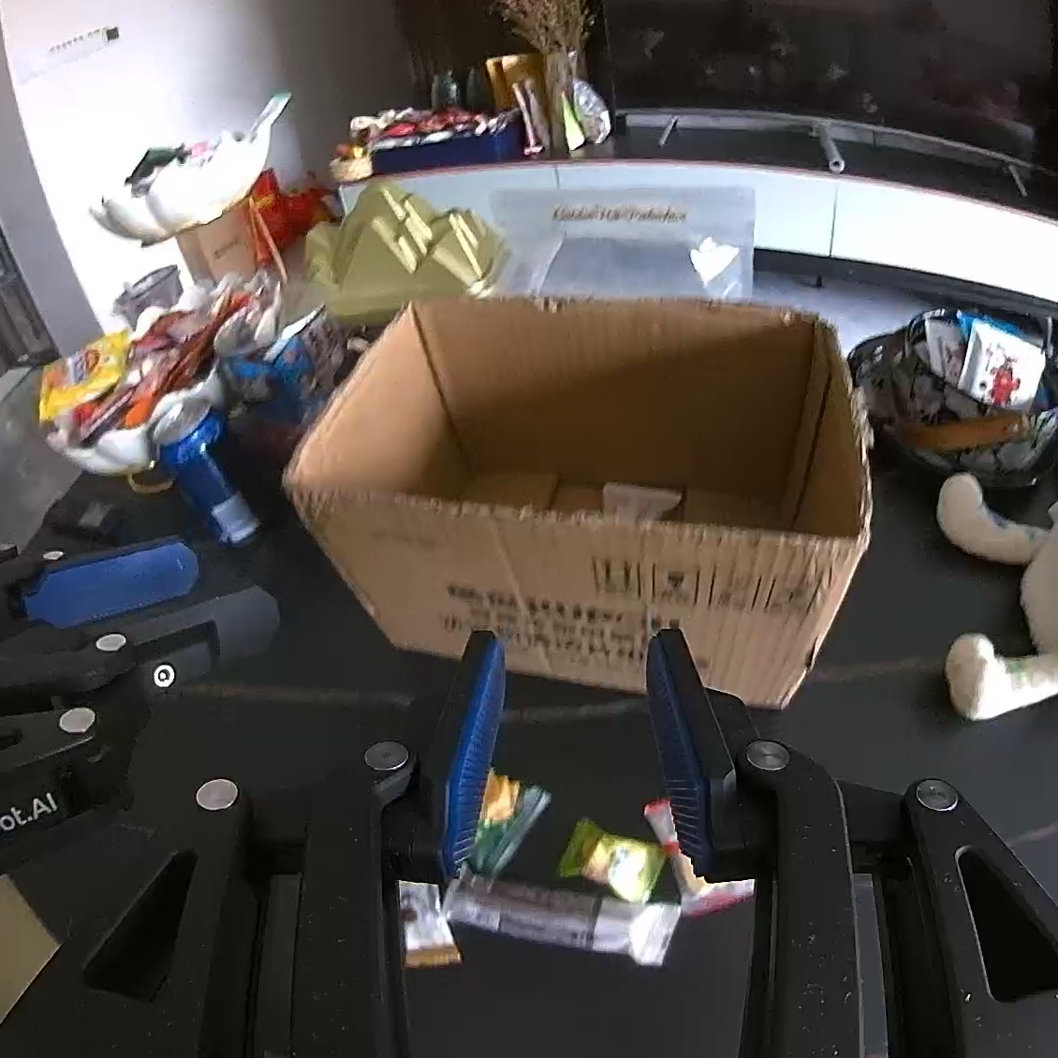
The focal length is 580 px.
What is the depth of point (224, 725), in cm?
30.2
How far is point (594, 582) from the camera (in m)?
0.22
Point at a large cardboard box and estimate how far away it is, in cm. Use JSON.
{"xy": [454, 474], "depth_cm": 39.5}
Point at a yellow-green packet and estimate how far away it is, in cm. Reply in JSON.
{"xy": [621, 862], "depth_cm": 23.0}
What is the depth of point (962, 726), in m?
0.25
